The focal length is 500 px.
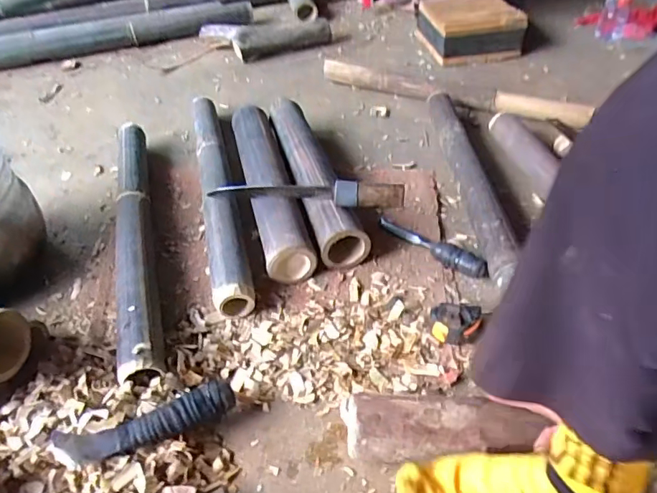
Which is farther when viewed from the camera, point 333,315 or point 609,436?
point 333,315

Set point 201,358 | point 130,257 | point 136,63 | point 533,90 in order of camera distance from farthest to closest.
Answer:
1. point 136,63
2. point 533,90
3. point 130,257
4. point 201,358

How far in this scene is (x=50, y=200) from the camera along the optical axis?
3.122ft

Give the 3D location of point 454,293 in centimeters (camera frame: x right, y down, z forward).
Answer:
(19.0, 7.1, 75.5)

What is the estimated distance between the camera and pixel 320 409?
2.069 ft

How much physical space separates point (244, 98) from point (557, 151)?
0.752 m

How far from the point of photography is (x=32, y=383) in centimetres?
62.1

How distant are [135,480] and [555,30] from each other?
139.7cm

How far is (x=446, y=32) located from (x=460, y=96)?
0.259 meters

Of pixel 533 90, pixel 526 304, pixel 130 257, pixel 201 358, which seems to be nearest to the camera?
pixel 526 304

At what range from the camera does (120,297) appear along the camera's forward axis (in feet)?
2.281

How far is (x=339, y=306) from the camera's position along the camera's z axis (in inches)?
29.11

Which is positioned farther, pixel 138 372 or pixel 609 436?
pixel 138 372

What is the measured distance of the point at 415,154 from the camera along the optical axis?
102.0 centimetres

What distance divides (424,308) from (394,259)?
0.105 m

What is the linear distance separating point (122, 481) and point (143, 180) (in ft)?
1.776

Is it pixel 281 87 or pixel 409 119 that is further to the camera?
pixel 281 87

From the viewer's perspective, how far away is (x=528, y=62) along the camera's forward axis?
1268 mm

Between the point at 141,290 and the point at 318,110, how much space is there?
2.038ft

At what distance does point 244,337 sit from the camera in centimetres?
69.9

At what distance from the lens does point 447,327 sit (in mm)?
681

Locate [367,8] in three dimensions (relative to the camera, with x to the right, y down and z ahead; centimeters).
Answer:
(12.4, -75.2, 158.1)

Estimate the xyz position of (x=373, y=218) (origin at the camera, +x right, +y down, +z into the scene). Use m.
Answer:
(0.077, -0.048, 0.855)
